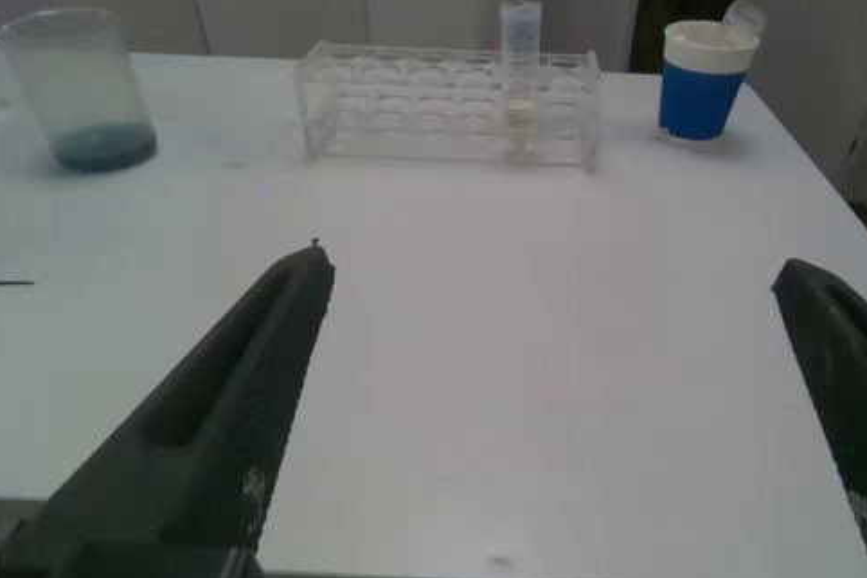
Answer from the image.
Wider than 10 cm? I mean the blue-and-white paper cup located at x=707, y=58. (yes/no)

no

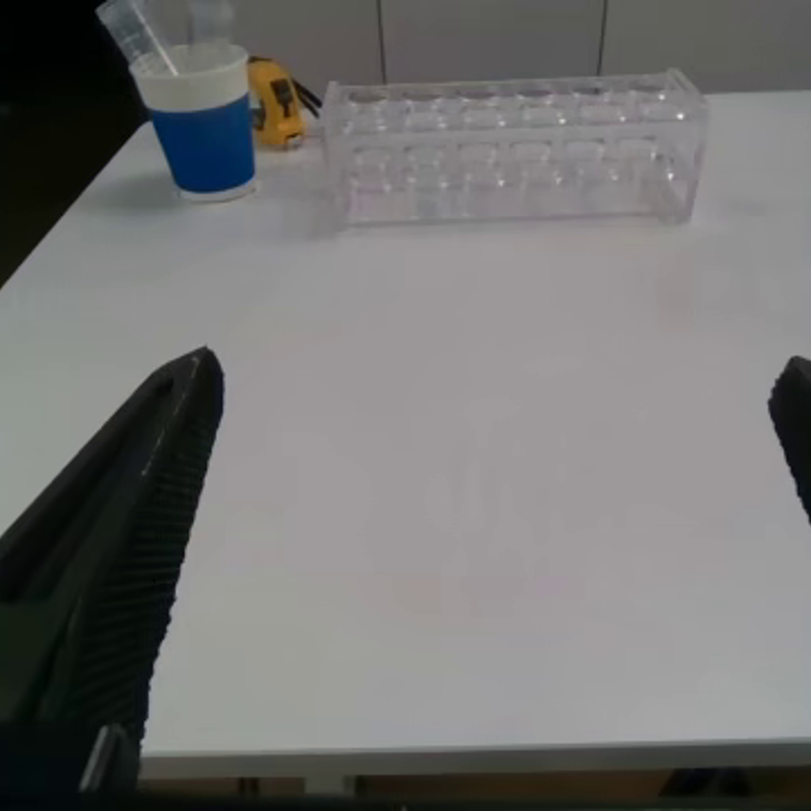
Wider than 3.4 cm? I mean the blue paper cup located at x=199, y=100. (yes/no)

yes

